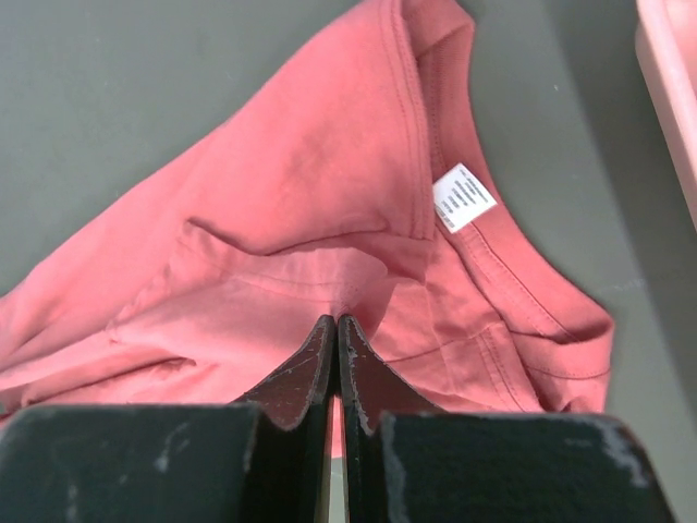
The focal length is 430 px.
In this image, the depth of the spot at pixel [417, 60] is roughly 0.200 meters.
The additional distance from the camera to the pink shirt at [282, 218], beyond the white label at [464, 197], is 0.041 meters.
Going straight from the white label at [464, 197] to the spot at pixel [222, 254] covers 0.150 meters.
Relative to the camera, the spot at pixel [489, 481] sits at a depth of 0.030 meters.
